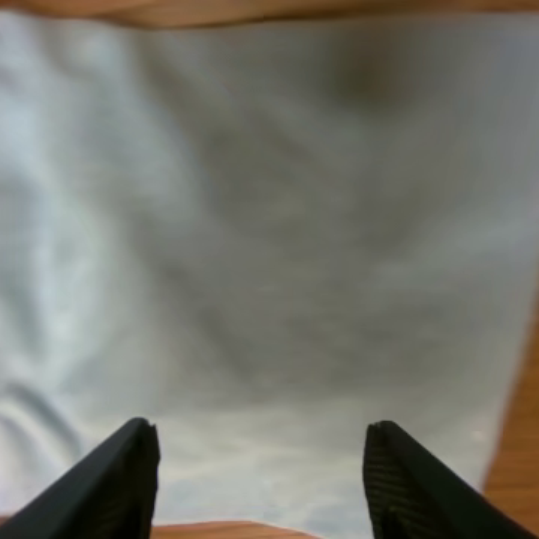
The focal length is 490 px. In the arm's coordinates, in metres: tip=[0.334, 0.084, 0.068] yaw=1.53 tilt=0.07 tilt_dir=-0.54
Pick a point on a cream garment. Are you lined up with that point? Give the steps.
Cream garment: at (198, 229)
Going straight down, the gripper lands at: (268, 266)
Offset right in the image ≈ -0.023 m
Offset up in the image ≈ 0.012 m
Image right, in the arm's axes = (cos(yaw), sin(yaw)) = (cos(1.53), sin(1.53)) = (0.041, 0.999)
Image up, in the arm's axes = (-sin(yaw), cos(yaw)) = (-0.999, 0.041)
Move = offset right * image right + offset up * image up = -0.023 * (0.041, 0.999) + 0.012 * (-0.999, 0.041) = (-0.013, -0.022) m
Goal = tip + move = (0.334, 0.084) + (-0.013, -0.022) = (0.321, 0.062) m
Distance to move = sqrt((-0.013)^2 + (-0.022)^2) = 0.026 m
Lined up (within 0.02 m)? 0.026 >= 0.02, so no
